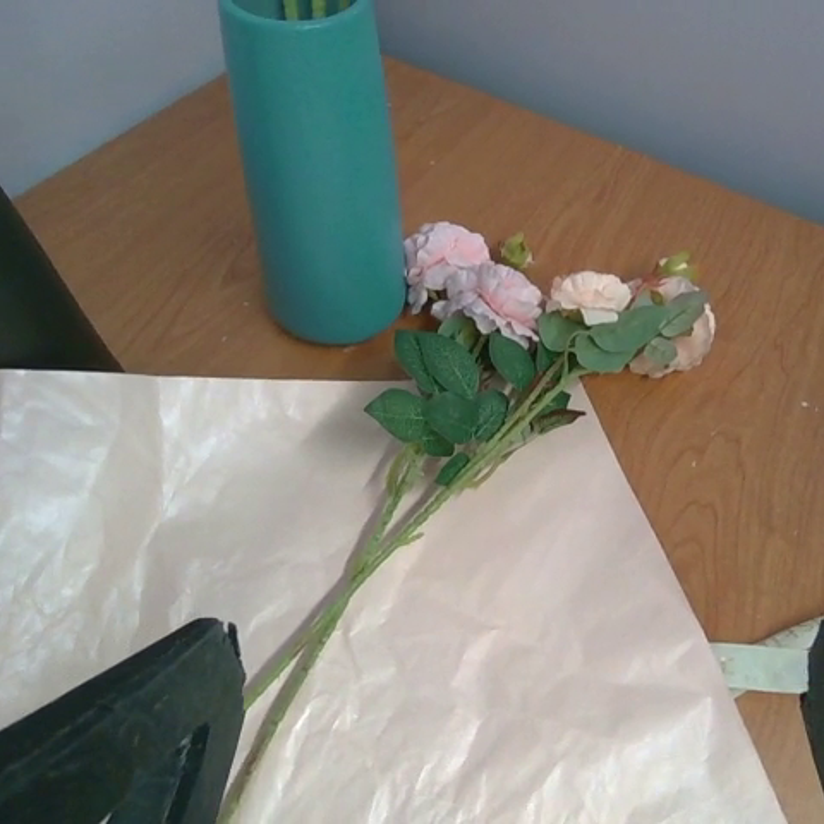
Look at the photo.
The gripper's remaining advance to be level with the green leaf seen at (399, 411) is 10.4 in.
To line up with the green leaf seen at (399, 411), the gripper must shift left.
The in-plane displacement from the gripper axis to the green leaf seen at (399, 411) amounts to 2.6 in to the left and 3.2 in down.
